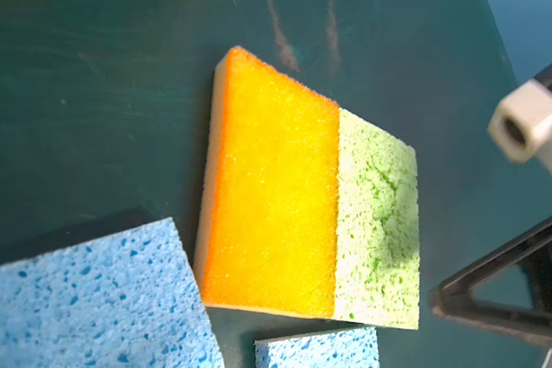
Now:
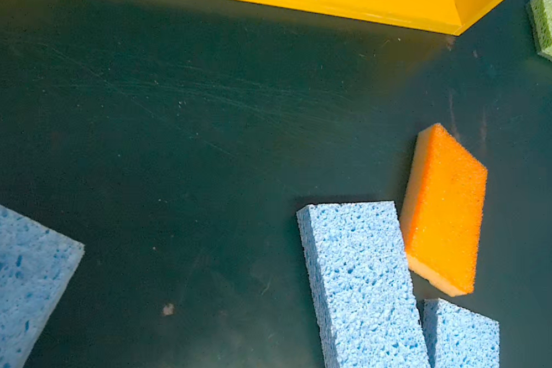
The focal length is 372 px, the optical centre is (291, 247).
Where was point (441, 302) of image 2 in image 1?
[274, 348]
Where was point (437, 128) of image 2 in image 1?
[236, 57]
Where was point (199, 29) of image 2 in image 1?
out of view
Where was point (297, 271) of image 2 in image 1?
out of view
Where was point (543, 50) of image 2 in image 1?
out of view
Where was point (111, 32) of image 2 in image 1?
out of view
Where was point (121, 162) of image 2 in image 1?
out of view
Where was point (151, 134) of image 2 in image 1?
out of view
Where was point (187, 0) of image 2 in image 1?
out of view
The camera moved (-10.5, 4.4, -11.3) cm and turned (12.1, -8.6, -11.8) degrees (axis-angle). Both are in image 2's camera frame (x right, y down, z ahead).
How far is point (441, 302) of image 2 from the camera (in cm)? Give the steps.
Match in image 1: (274, 348)
Lens distortion: small, but non-square pixels can throw off triangulation
Estimated depth: about 27.6 cm
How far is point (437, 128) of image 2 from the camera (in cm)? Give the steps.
Match in image 1: (236, 57)
Lens distortion: small, but non-square pixels can throw off triangulation
Estimated depth: about 30.2 cm
